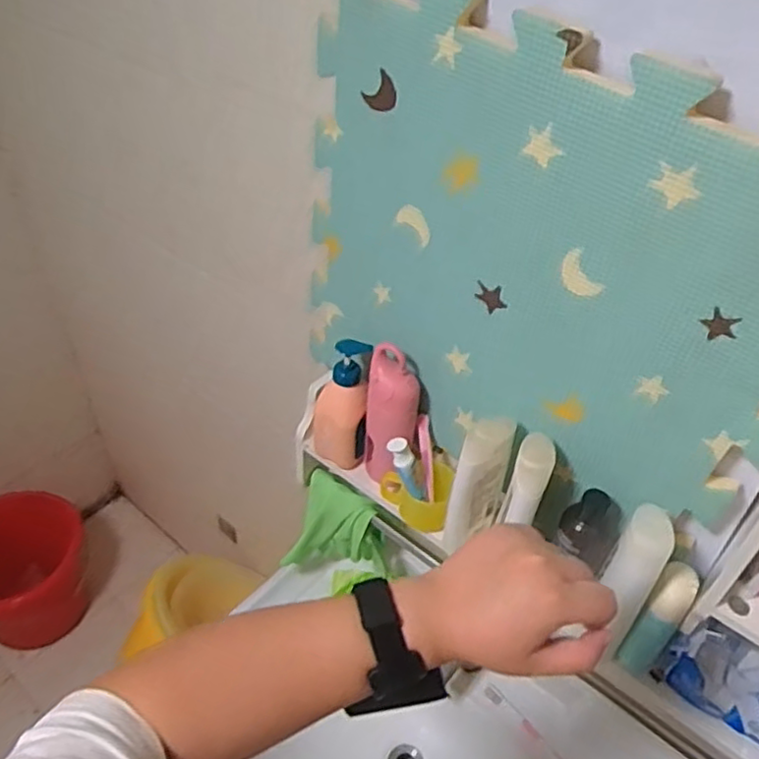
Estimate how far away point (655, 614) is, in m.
0.682
